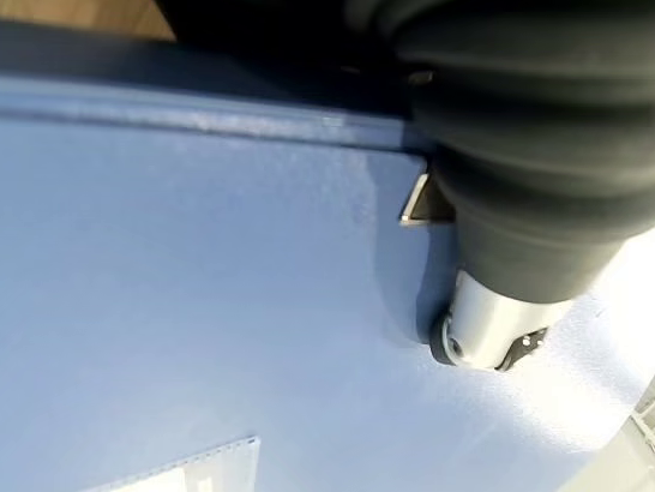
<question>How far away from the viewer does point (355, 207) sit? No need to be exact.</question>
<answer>0.07 m</answer>
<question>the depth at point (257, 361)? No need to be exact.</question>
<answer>0.08 m</answer>
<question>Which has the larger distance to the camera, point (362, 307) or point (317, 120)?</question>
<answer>point (362, 307)</answer>
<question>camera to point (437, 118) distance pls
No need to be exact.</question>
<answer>0.06 m</answer>
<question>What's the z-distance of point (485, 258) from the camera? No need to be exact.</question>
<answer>0.07 m</answer>
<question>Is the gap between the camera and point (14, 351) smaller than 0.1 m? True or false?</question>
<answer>true</answer>
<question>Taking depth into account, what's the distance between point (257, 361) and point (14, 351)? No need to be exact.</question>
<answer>0.04 m</answer>
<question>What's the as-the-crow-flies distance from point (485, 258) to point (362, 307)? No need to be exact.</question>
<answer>0.03 m</answer>
